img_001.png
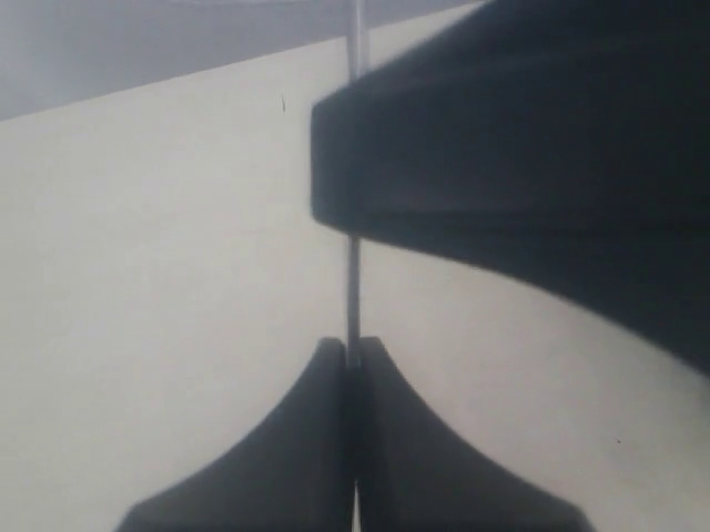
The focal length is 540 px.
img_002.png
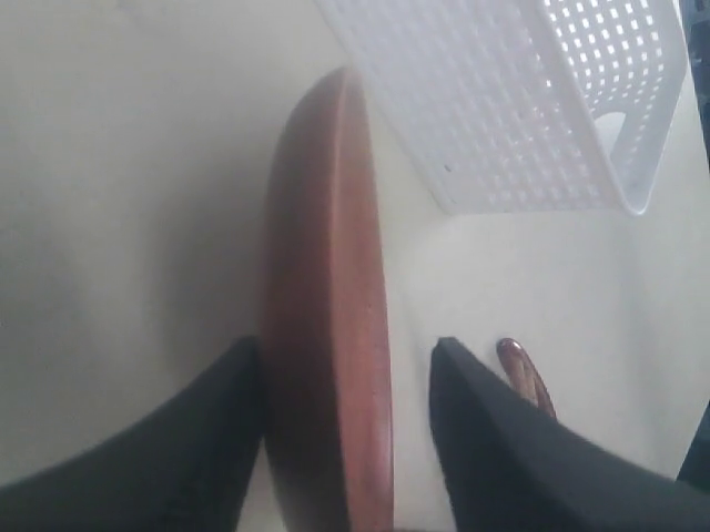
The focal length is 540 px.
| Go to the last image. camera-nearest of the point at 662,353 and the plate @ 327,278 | the plate @ 327,278 |
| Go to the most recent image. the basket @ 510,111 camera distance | 21 centimetres |
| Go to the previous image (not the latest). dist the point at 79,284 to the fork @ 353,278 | 19 centimetres |
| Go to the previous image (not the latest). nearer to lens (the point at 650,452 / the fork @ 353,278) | the point at 650,452 |
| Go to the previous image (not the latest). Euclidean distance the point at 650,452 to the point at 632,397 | 3 centimetres |
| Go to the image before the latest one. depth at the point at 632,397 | 31 centimetres |
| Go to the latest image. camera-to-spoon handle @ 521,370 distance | 31 centimetres |
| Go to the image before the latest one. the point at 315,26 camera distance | 68 centimetres |
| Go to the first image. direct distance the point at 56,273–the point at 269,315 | 16 centimetres |
